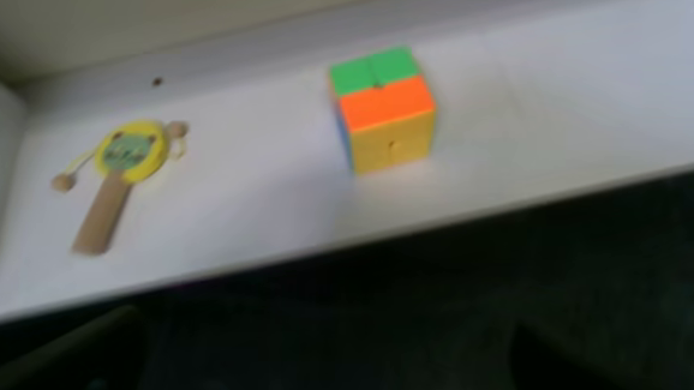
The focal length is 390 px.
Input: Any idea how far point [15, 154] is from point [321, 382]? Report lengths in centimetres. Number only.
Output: 28.8
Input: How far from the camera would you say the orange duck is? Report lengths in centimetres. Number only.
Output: not in this picture
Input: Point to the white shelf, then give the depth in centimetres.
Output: [575, 85], 28.1 cm
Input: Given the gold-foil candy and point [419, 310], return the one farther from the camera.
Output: not in this picture
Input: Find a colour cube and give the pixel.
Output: [386, 107]
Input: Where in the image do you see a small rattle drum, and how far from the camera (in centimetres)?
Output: [119, 175], 26.2 cm
